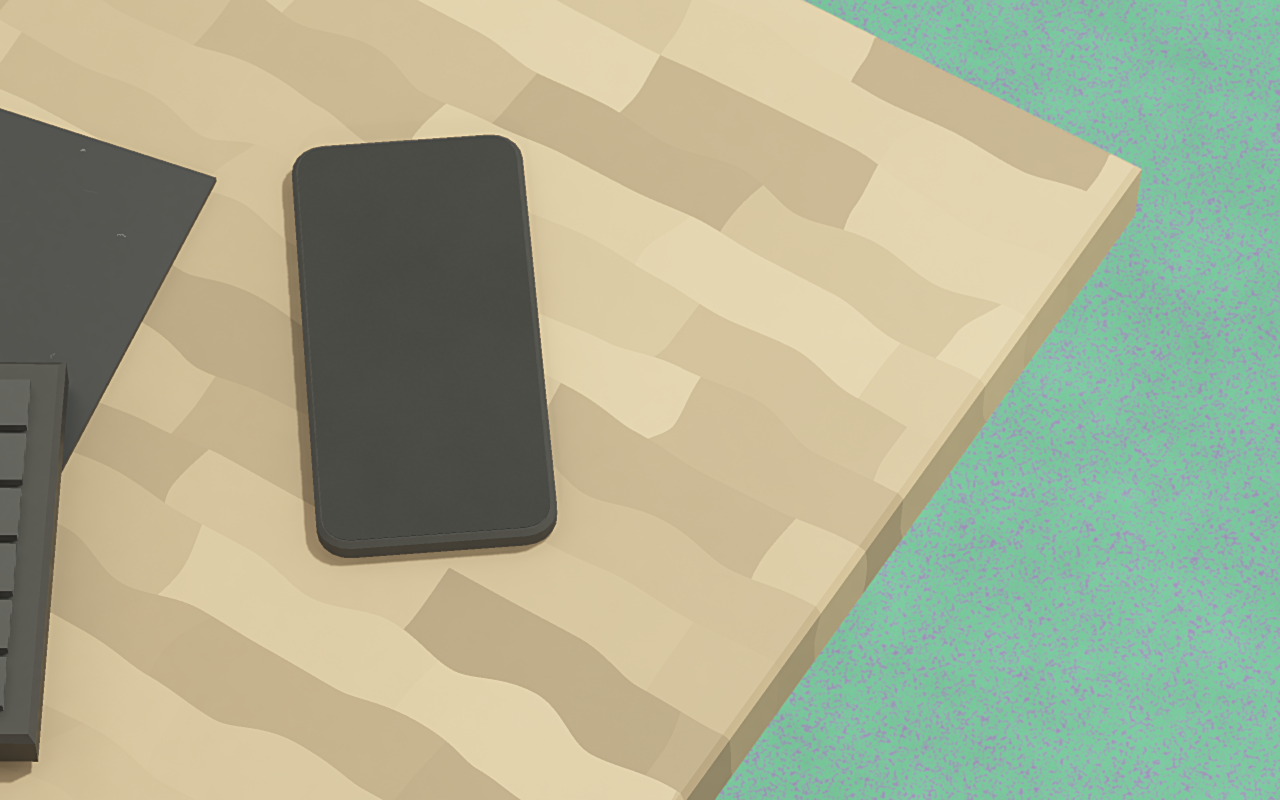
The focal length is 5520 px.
Give the depth of pixel (x=1145, y=783) relative to the camera. Measure in m. Tell me briefly.
Answer: Looks like 2.56 metres.
Please tell me the depth of the phone at (x=422, y=347) as seen from the camera. Measure in m. Tell me briefly.
Answer: Estimated at 1.64 metres.
How far off is pixel (x=8, y=717) from whoever took this picture (m)? Answer in a sentence.
Answer: It's about 1.56 metres away.
What's the range from the camera to pixel (x=611, y=309) (m)? Answer in a sentence.
Answer: It's roughly 1.66 metres from the lens.
